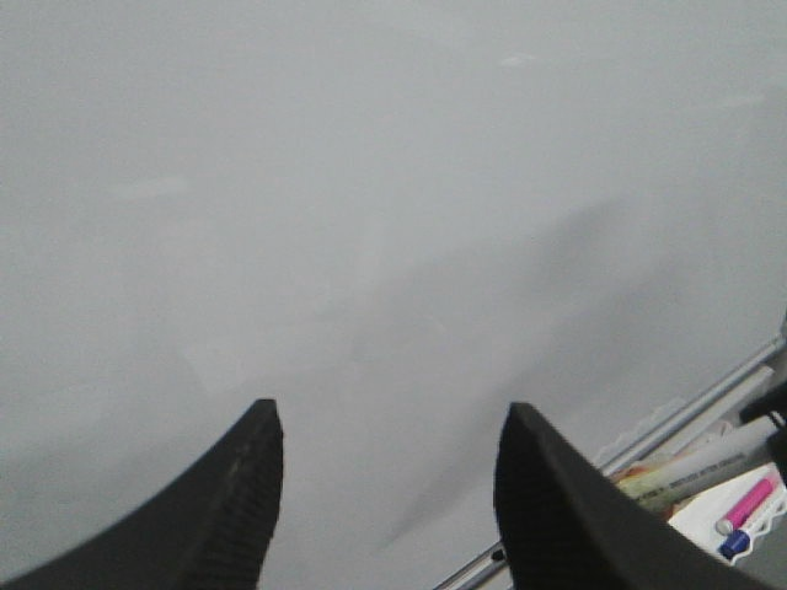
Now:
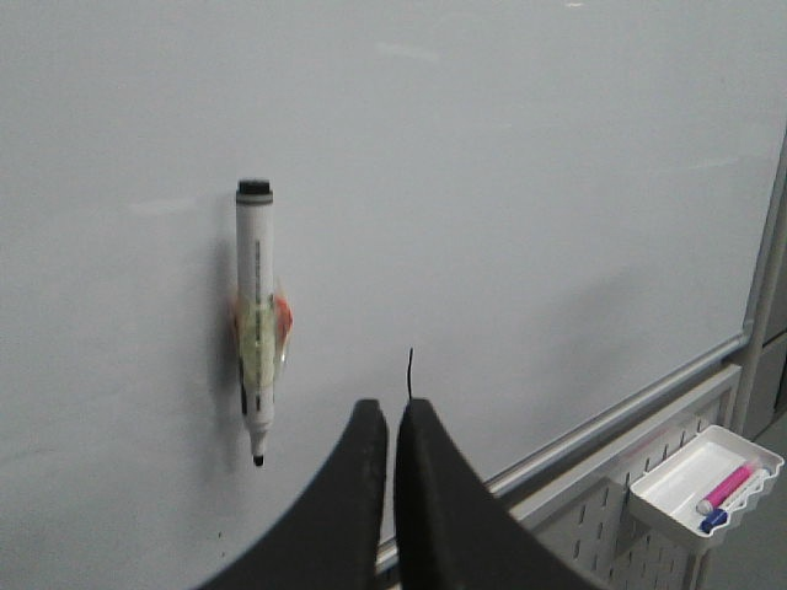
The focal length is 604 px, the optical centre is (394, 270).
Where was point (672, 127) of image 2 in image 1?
[750, 137]
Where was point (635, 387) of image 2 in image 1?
[669, 414]
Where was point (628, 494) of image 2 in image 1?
hidden
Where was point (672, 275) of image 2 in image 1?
[723, 296]
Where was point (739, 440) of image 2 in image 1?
hidden
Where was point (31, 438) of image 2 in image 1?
out of view
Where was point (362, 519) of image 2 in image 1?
on the gripper
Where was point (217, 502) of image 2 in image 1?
out of view
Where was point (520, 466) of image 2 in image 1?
hidden
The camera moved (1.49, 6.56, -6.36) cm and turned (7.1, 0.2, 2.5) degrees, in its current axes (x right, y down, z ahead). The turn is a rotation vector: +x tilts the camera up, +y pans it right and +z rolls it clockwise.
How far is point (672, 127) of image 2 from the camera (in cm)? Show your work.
In image 1: (750, 137)
Lens distortion: small
Corrected for the turn = (750, 137) rotated by (-7.1, -0.2, -2.5) degrees = (735, 199)
Shift in y = 199 - 127 = 72 px
Pixels from centre = 199 - 270 = -71 px
Depth = (focal length * move down - pixels from centre * move ahead) / shift = (604 * 6.56 - (-71) * (-6.36)) / 72 = (3962.24 - 451.56) / 72 = 3510.68 / 72 = 48.8 cm
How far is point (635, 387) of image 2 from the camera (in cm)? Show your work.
In image 1: (669, 414)
Lens distortion: small
Corrected for the turn = (669, 414) rotated by (-7.1, -0.2, -2.5) degrees = (685, 483)
Shift in y = 483 - 387 = 96 px
Pixels from centre = 483 - 270 = 213 px
Depth = (focal length * move down - pixels from centre * move ahead) / shift = (604 * 6.56 - 213 * (-6.36)) / 96 = (3962.24 - (-1354.68)) / 96 = 5316.92 / 96 = 55.4 cm
